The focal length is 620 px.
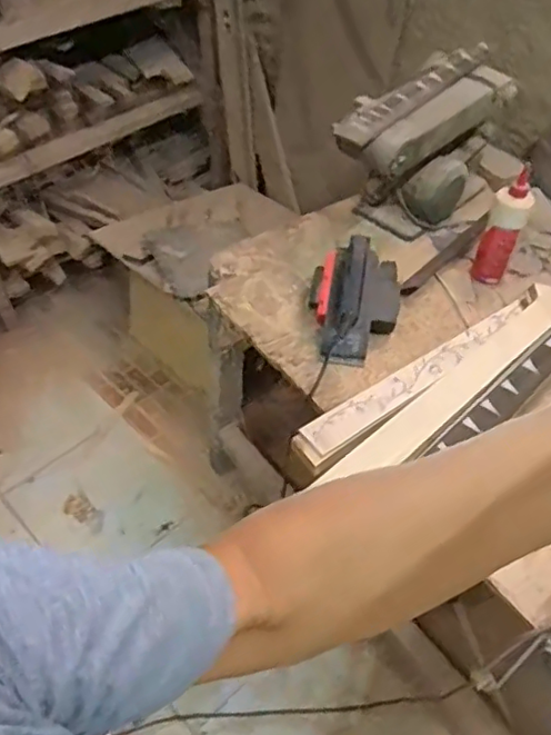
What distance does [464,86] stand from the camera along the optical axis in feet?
3.832

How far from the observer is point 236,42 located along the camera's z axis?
6.624 feet

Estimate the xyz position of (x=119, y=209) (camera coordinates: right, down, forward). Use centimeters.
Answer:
(-51.5, -51.9, 206.6)

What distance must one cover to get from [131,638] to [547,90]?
5.607ft

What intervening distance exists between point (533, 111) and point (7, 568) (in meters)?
1.731

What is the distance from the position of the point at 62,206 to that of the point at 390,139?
1.121 m

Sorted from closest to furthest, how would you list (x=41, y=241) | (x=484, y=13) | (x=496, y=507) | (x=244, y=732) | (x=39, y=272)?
(x=496, y=507) → (x=244, y=732) → (x=484, y=13) → (x=41, y=241) → (x=39, y=272)

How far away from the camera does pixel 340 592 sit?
0.329 metres

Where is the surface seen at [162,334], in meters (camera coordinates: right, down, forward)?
(-0.352, -0.103, 1.946)

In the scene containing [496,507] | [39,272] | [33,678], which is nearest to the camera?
[33,678]

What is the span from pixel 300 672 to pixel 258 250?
3.010 feet

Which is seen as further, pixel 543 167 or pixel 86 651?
pixel 543 167

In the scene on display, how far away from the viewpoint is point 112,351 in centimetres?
196.3

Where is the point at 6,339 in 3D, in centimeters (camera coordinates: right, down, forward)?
(-87.1, -8.9, 200.4)

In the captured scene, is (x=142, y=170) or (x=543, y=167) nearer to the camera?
(x=543, y=167)

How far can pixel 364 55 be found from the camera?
2.024 metres

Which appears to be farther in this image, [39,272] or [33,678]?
[39,272]

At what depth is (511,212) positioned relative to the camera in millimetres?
1091

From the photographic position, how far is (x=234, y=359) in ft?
4.623

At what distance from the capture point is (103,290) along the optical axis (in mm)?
2061

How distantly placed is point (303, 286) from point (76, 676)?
3.256ft

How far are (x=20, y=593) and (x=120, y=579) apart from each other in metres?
0.045

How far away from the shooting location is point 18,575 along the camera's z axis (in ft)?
0.855
